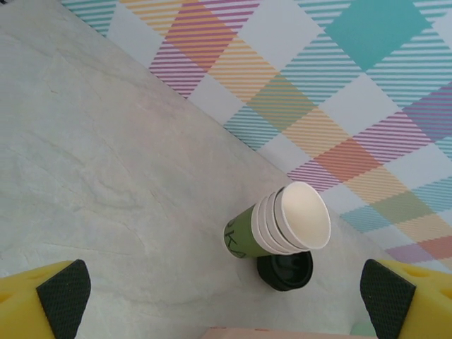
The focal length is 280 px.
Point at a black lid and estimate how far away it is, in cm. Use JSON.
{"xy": [284, 272], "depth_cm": 45.4}
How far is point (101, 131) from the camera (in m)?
0.411
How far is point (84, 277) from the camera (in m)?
0.092
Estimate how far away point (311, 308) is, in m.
0.494
